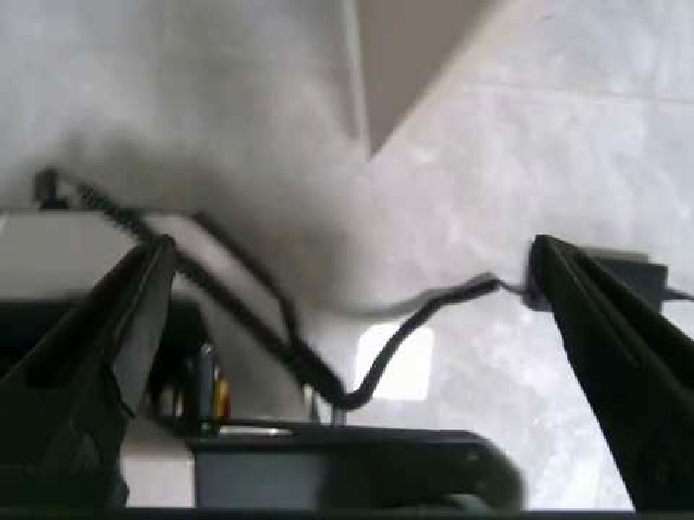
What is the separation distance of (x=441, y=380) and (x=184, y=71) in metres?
0.626

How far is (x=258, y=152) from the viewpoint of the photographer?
2.427 ft

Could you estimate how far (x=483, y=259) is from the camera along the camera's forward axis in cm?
77.1

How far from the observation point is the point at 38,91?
0.705 m

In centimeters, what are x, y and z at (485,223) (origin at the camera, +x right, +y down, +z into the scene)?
(22.0, -5.9, 76.8)

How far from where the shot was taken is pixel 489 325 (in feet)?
2.402

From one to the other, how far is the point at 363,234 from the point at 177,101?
36.1 cm

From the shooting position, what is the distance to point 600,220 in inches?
30.31

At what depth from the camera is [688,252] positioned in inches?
29.81

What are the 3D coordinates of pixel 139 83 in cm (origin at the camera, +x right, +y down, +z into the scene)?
(-32.4, -27.6, 71.5)

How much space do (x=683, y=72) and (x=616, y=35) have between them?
0.386 feet

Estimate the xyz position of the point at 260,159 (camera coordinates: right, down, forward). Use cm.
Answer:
(-13.7, -15.9, 74.2)

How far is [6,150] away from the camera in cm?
71.1

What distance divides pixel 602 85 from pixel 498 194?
21.7 cm

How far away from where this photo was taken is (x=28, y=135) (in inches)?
28.06

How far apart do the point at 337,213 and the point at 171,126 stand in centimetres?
29.6

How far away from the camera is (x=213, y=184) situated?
2.439ft

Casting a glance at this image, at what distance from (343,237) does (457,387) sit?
0.968 feet
